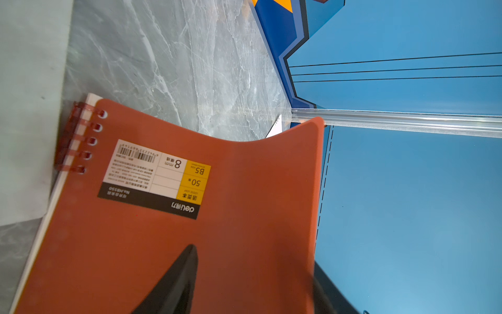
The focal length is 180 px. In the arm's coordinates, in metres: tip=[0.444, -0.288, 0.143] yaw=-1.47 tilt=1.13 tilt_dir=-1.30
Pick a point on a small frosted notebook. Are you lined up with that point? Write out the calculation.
Small frosted notebook: pixel (157, 188)
Where the gripper would land if lowered vertically: (160, 218)
Offset right in the image ≈ 0.008 m
Offset up in the image ≈ 0.017 m
Image right, in the arm's axes = (cos(yaw), sin(yaw)) = (cos(-1.47), sin(-1.47)) = (0.101, -0.995)
Image up, in the arm's axes = (-sin(yaw), cos(yaw)) = (0.995, 0.101)
Move = offset right * image right + offset up * image up = 0.008 * (0.101, -0.995) + 0.017 * (0.995, 0.101) = (0.018, -0.006) m
Goal = tip + move = (0.444, -0.288) + (0.018, -0.006) = (0.462, -0.294) m
Length of the move = sqrt(0.018^2 + (-0.006)^2) = 0.019 m
Lined up (within 0.02 m)? 0.019 < 0.02, so yes
